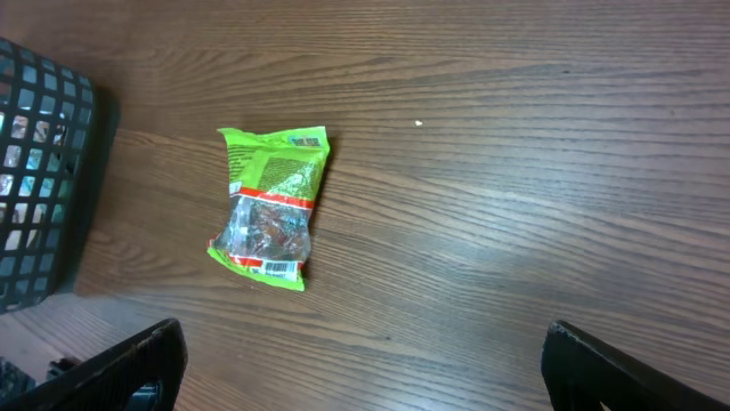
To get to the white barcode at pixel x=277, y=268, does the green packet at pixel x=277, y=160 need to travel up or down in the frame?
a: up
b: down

b: down

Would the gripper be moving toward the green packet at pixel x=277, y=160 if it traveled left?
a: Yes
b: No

a: Yes

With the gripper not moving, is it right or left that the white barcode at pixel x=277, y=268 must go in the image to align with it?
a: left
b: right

b: right

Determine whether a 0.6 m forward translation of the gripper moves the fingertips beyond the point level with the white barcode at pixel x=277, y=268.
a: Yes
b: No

a: Yes

